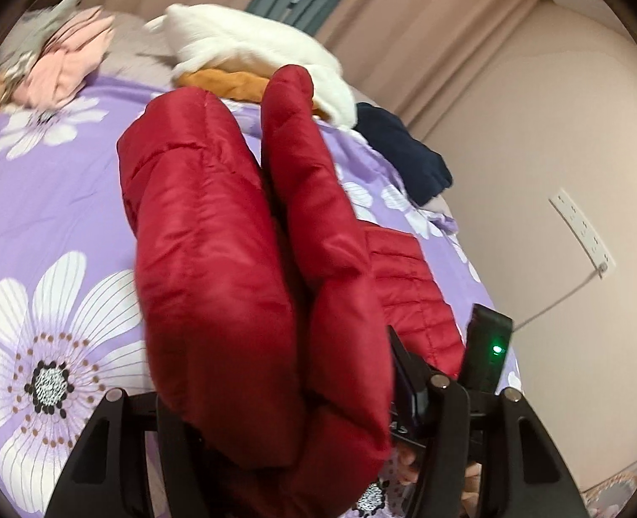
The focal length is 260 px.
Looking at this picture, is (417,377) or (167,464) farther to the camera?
(417,377)

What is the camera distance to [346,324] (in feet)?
0.200

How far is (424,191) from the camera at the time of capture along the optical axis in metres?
0.608

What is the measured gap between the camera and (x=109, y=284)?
0.556ft

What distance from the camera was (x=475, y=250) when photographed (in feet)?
3.576

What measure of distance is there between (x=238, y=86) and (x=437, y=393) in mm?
540

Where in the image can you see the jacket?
[215, 284]

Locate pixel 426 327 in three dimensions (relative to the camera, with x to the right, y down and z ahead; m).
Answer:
(0.131, 0.082, 0.290)

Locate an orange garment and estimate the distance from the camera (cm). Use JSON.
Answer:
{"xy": [229, 84], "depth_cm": 39.4}

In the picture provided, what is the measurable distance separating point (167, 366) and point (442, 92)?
64.79 inches

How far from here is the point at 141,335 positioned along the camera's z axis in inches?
6.42

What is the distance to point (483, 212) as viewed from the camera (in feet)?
3.516

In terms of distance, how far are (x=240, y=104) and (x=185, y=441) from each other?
1.751ft

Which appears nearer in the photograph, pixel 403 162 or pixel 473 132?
pixel 403 162

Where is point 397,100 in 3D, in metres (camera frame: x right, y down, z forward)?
(0.427, -0.864, 1.177)

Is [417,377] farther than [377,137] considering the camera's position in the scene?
No

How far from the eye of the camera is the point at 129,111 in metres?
0.329

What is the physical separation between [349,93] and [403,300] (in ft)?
1.895

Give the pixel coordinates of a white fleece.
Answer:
[250,44]

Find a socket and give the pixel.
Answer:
[582, 233]

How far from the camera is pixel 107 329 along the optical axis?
0.484ft

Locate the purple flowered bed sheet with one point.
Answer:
(43, 191)
